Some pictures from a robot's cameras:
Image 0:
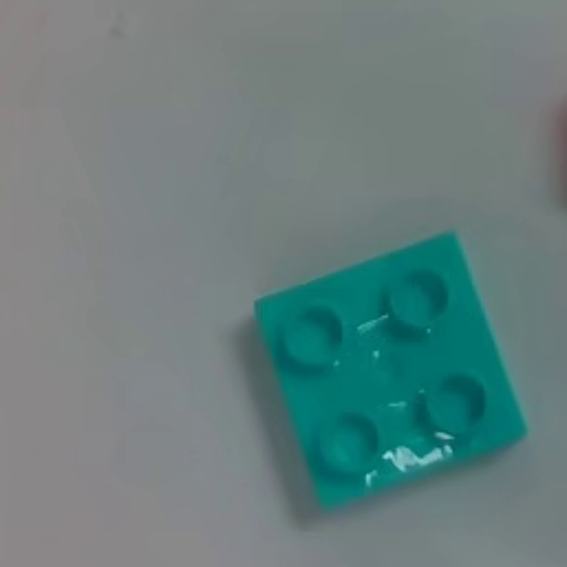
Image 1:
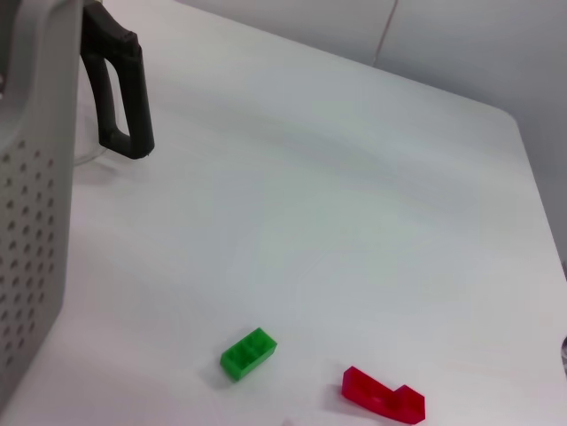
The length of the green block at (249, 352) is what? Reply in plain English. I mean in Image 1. In real life, the green block at (249, 352) is about 1.3 inches long.
